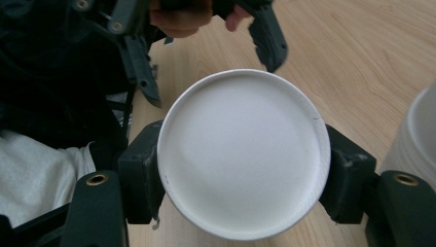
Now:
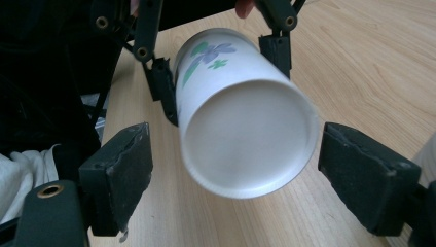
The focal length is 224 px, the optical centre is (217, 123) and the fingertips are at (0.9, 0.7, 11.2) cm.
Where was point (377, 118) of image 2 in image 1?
[380, 107]
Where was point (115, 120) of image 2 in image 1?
[139, 120]
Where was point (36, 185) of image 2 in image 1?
[80, 176]
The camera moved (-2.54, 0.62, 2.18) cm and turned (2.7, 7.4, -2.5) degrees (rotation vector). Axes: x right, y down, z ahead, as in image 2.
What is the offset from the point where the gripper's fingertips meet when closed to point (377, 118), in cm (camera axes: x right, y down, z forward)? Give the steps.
Match in image 1: (380, 107)
Lens distortion: small
With the camera's turn undone = (380, 107) rotated by (-2.7, -7.4, 2.5) degrees = (339, 124)
Shift in x = 339 - 377 = -38 px
Pixels from centre = 339 - 217 = 122 px
Depth = (focal length * move right - pixels from centre * move ahead) / shift = (224 * (-2.54) - 122 * 2.18) / (-38) = (-568.96 - 265.96) / (-38) = -834.92 / (-38) = 22.0 cm
Right of the camera ≈ 15.9 cm
Down from the camera ≈ -0.4 cm
Offset = (right, down, depth) - fingertips = (15.9, -0.4, 22.0) - (0.9, 0.7, 11.2) = (15.0, -1.1, 10.8) cm
Between the fingers? no
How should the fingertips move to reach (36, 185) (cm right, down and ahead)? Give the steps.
Match in image 1: (80, 176)
Lens distortion: small
With the camera's turn undone = (80, 176) rotated by (-2.7, -7.4, 2.5) degrees = (32, 186)
Shift in x = 32 - 36 = -4 px, too small to triangulate
Depth by eye ≈ 24.5 cm
Right of the camera ≈ -20.0 cm
Down from the camera ≈ 6.9 cm
Offset = (right, down, depth) - fingertips = (-20.0, 6.9, 24.5) - (0.9, 0.7, 11.2) = (-20.9, 6.2, 13.3) cm
Between the fingers? no
